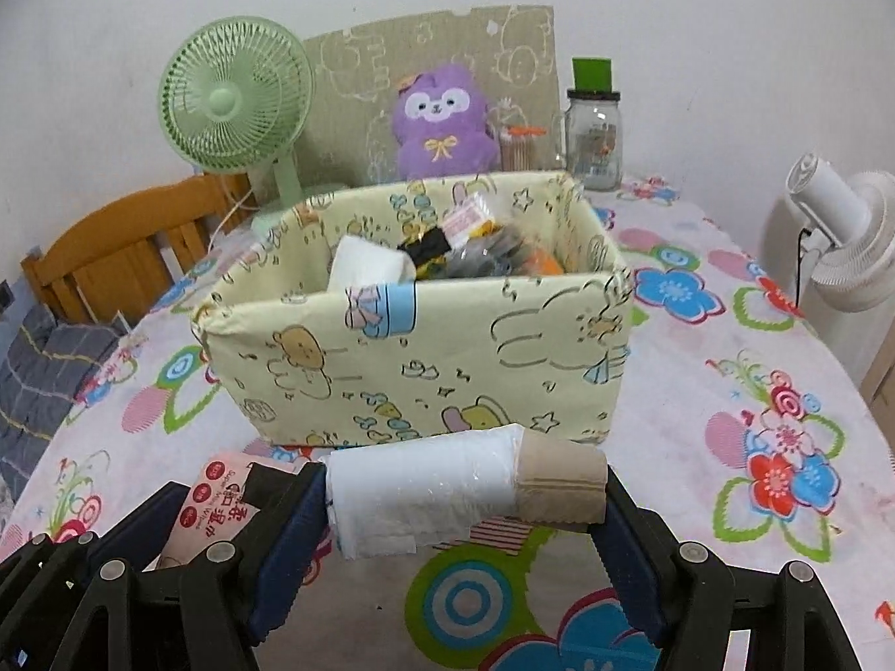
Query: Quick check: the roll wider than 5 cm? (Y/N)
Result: N
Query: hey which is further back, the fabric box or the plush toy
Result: the plush toy
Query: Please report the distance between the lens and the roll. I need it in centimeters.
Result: 10 cm
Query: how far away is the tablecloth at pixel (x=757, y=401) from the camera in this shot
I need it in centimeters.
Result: 20 cm
